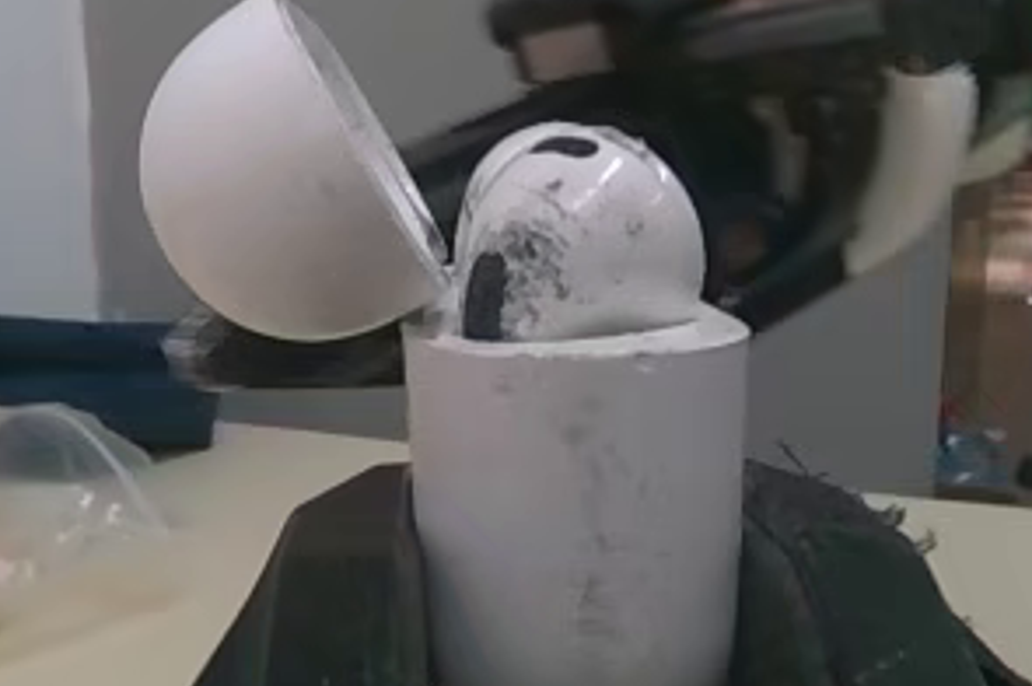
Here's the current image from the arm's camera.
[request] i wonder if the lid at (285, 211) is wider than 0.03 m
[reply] No
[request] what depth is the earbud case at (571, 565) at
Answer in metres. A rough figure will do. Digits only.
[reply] 0.08
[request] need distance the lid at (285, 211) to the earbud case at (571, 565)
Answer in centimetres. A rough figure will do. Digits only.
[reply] 3
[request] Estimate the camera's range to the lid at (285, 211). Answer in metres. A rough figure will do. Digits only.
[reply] 0.09
